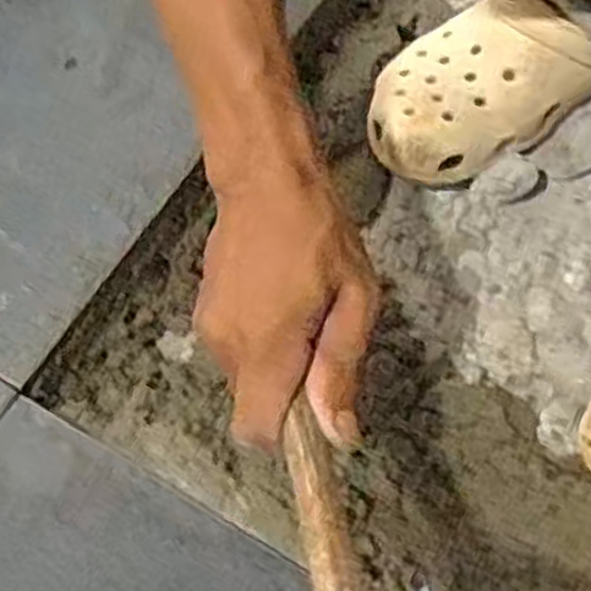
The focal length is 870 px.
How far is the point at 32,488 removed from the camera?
431 mm

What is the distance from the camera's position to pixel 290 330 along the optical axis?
35.6 centimetres

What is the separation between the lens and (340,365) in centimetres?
36.2

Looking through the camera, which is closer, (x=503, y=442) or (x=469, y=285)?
(x=503, y=442)

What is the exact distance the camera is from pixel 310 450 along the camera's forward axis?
0.340m

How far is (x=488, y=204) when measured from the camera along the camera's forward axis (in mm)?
549

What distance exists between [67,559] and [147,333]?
14.2cm

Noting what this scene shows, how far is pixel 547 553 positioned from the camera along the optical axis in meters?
0.445

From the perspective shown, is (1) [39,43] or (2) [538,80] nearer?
(2) [538,80]

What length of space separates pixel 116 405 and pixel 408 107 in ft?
0.817

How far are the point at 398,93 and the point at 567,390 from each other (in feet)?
0.684

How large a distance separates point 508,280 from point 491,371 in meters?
0.063

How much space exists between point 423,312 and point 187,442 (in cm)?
16.6

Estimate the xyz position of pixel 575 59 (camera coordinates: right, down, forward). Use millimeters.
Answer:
(173, -145, 527)

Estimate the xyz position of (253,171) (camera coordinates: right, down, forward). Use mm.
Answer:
(-18, -55, 383)

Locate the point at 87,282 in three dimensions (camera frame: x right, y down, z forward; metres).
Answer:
(-0.116, -0.008, 0.483)

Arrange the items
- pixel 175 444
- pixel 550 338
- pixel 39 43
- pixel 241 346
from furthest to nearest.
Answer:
pixel 39 43
pixel 550 338
pixel 175 444
pixel 241 346

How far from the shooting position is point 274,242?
14.58 inches

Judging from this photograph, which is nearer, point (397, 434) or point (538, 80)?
point (397, 434)

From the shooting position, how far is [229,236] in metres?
0.383

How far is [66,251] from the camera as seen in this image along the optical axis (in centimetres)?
49.2

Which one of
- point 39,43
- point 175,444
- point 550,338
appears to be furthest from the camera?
point 39,43

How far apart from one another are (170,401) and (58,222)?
0.416ft
